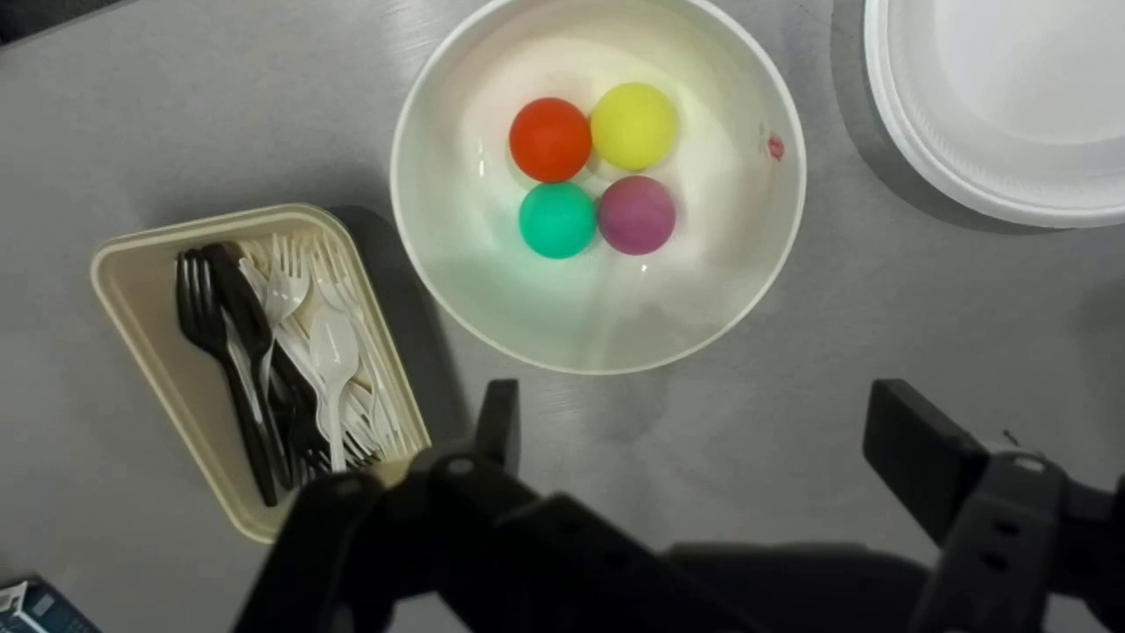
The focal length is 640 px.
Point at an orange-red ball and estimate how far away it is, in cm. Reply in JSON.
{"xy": [551, 139], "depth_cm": 30.2}
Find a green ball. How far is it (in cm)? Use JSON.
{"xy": [558, 221], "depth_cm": 31.9}
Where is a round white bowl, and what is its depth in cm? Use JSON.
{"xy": [598, 328], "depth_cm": 34.1}
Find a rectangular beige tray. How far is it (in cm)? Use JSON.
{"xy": [145, 286], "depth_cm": 37.2}
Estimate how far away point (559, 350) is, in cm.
33.0
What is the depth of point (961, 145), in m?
0.320
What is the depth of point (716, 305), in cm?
31.3
